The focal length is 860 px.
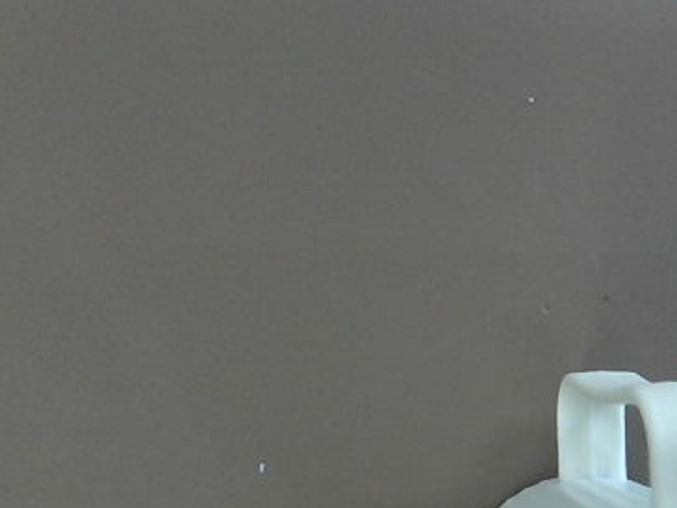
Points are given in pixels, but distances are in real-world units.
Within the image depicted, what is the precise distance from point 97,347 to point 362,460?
3.04 inches

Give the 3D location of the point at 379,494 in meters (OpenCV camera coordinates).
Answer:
(0.011, 0.066, 0.233)

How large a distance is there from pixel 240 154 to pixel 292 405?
0.07 m

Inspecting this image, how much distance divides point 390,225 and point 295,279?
30mm

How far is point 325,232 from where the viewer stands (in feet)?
0.79

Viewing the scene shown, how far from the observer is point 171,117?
24.4 cm

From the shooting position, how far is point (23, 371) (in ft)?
0.78

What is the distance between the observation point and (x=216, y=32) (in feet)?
0.81

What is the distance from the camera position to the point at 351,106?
0.24 meters

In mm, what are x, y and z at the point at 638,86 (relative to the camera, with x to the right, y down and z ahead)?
(86, -48, 245)

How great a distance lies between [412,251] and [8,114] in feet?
0.37

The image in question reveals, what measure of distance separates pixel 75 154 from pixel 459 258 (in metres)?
0.11

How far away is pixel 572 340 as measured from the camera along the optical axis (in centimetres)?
23.7

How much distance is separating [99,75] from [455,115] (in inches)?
3.82

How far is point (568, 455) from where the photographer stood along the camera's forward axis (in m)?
0.22

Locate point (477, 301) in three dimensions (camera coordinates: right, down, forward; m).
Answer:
(0.039, 0.013, 0.238)

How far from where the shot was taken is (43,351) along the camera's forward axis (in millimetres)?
238

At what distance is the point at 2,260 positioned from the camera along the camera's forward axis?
0.24 meters
